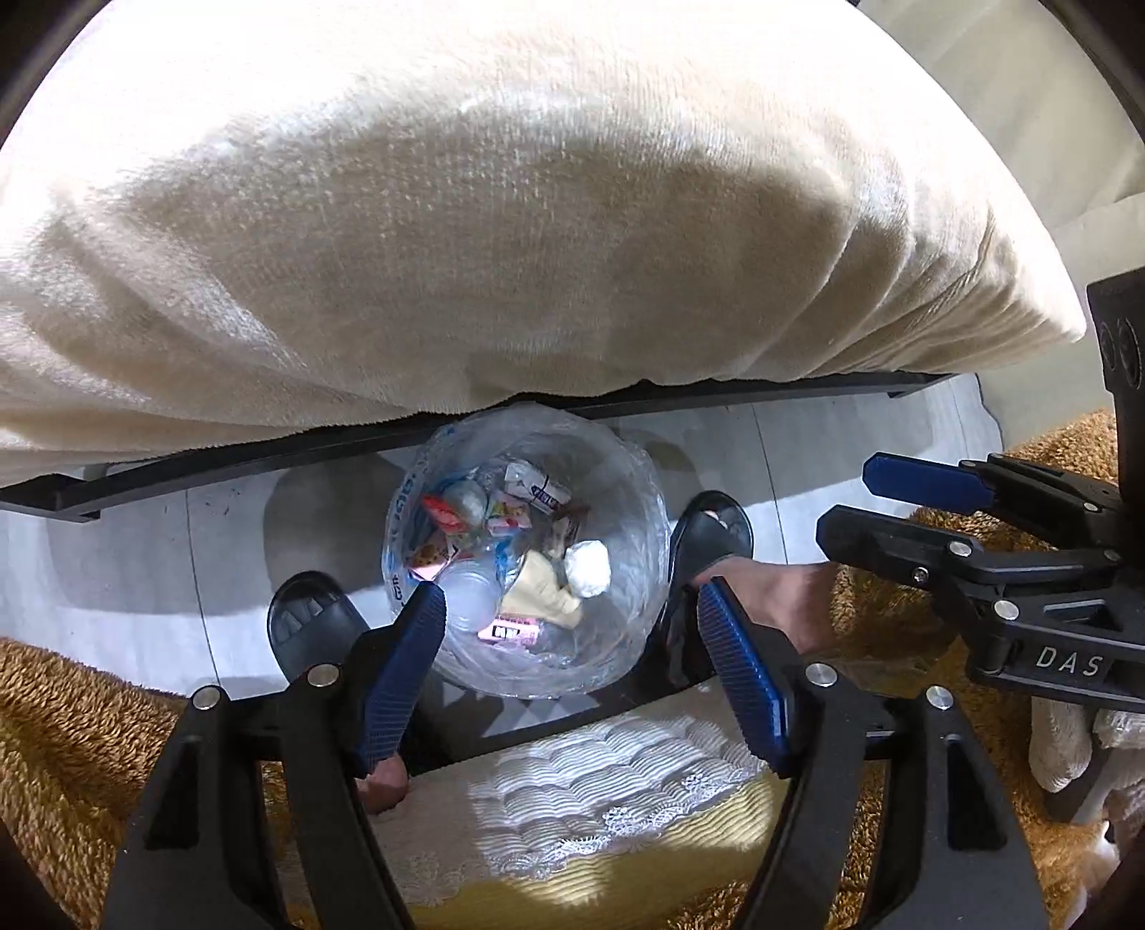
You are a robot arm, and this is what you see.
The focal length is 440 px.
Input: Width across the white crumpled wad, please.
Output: 5 cm
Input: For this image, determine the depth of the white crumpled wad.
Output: 45 cm
